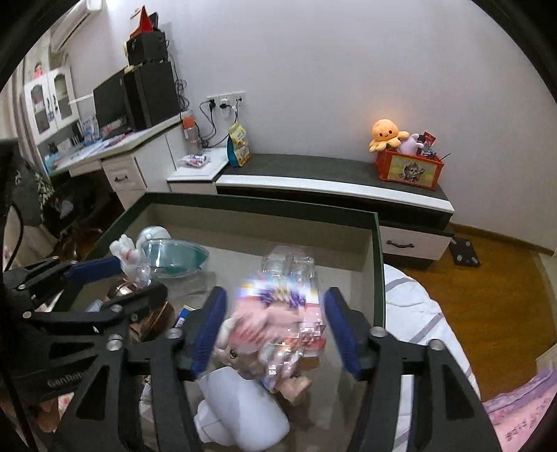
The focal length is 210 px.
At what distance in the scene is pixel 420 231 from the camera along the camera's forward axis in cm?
82.4

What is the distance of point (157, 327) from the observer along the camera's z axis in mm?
146

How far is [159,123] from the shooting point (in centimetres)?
89.5

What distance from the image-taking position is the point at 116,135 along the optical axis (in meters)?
1.009

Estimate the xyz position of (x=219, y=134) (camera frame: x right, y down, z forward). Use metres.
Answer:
(-0.325, -0.620, 1.146)

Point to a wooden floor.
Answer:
(487,278)

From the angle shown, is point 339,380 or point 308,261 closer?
point 339,380

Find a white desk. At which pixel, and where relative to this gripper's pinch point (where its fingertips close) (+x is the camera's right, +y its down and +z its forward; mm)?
(122, 163), offset (-724, -392, 659)

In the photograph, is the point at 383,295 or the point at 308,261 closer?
the point at 383,295

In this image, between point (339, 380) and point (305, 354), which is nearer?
point (305, 354)

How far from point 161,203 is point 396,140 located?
0.946 metres

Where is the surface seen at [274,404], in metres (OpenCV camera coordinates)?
(0.000, 0.092, 0.093)

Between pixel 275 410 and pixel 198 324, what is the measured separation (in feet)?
0.220

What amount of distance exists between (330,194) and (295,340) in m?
0.837

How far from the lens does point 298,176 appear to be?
3.134ft

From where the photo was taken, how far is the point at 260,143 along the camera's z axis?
1.156 meters

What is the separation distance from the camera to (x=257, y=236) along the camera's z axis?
224mm

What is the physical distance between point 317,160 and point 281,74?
1.660ft

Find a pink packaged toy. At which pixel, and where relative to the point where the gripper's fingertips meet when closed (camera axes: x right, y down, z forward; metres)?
(275, 327), offset (-0.001, 0.004, -0.036)

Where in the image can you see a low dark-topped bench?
(313, 170)

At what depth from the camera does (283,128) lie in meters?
1.058
